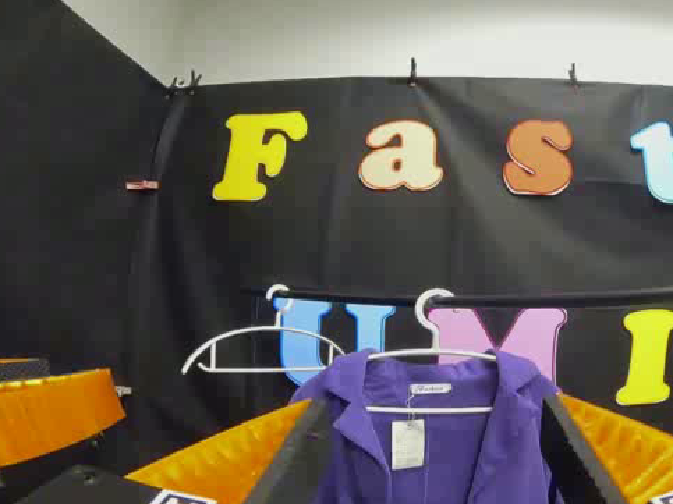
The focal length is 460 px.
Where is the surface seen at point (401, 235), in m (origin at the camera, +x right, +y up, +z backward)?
(0.162, 0.044, -1.103)

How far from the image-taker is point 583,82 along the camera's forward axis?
1.081m

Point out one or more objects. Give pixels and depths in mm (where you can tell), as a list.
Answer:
- empty white hanger (255, 350)
- purple jacket (436, 499): 545 mm
- black rail (624, 295): 380 mm

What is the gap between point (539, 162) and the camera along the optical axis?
1.055 meters

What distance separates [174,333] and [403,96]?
0.999 m

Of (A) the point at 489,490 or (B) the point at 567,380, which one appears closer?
(A) the point at 489,490

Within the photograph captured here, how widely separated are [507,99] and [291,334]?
930mm

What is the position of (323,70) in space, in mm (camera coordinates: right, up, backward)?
(-73, 786, -1605)

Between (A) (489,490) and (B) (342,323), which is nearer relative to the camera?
(A) (489,490)

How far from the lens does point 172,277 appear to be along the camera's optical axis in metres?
1.226

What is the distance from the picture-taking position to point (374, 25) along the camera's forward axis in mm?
1608

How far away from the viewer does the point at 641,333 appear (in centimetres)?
91.3

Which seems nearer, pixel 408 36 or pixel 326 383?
pixel 326 383

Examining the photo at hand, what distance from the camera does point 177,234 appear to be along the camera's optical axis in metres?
1.251

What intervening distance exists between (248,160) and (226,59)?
2.746ft

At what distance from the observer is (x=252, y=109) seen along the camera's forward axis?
1291 mm

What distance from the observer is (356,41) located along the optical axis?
1.606 metres

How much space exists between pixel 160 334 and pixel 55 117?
0.733 metres
